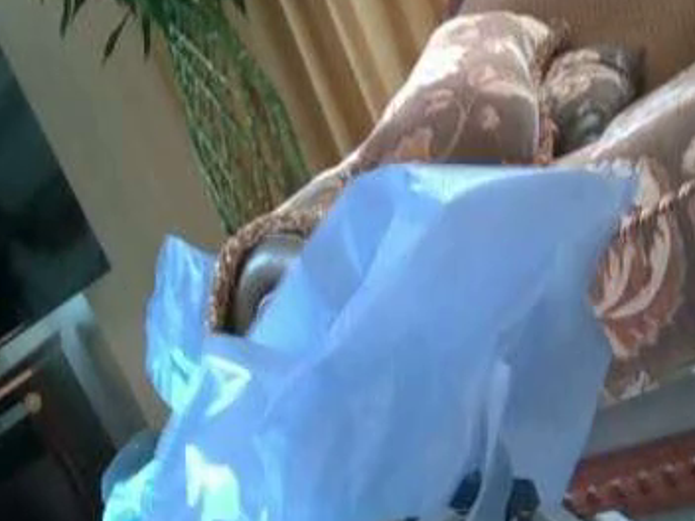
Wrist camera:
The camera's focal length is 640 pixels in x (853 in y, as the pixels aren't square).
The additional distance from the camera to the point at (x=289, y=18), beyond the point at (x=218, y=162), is 0.73 metres.
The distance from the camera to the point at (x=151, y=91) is 2.67 metres.
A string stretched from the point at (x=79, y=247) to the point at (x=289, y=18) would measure 1.14 metres.
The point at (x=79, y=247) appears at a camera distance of 2.33 metres.
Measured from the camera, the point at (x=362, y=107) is 2.89 metres away.
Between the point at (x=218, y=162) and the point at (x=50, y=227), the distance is 0.60 metres.
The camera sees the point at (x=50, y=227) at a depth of 2.28 metres.
